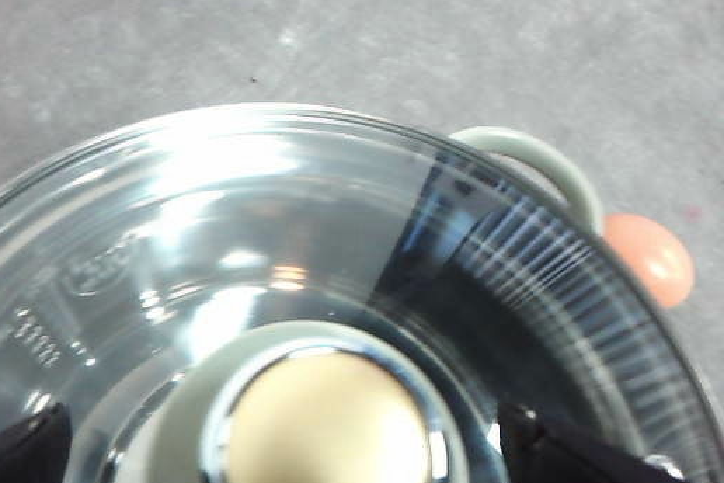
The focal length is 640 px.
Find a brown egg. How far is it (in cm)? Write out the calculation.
Pixel: (650, 249)
Endpoints: (619, 213), (688, 294)
Apparent size = √((688 - 619)² + (294 - 213)²) = 106 px
Real size ≈ 5.4 cm
Depth = focal length × real size / apparent size = 640 × 5.4 / 106 = 32.6 cm
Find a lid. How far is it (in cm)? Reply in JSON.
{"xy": [185, 230], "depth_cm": 22.3}
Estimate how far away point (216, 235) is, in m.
0.229
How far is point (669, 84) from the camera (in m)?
0.417
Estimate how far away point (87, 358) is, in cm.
22.8
